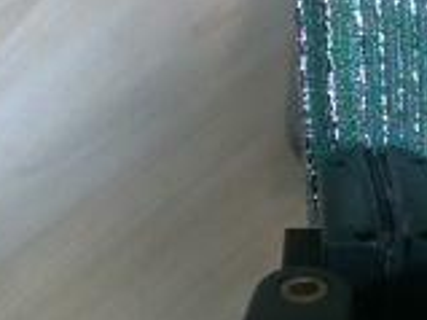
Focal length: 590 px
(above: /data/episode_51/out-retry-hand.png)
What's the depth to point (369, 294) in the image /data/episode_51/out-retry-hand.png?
It's about 8.0 centimetres away.
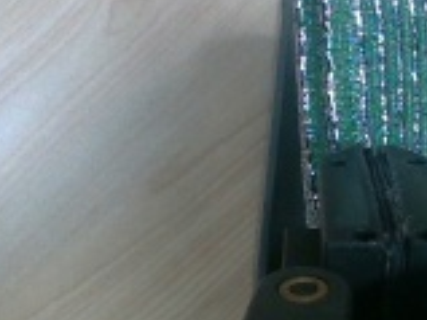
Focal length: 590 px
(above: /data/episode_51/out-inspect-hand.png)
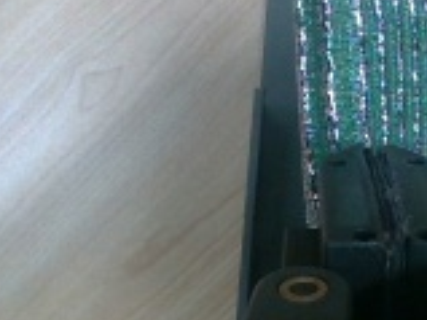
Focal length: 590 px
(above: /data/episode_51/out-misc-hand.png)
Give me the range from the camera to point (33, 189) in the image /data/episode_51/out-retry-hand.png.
That's 25.1 centimetres.
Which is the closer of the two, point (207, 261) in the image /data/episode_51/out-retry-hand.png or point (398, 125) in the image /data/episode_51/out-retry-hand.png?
Point (398, 125) in the image /data/episode_51/out-retry-hand.png, I think.
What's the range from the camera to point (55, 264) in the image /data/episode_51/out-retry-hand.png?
24.9 centimetres from the camera.
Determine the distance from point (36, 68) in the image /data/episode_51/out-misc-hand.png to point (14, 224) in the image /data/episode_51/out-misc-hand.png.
Looks like 5.8 centimetres.
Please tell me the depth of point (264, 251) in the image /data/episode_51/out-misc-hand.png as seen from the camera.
Approximately 21.8 centimetres.
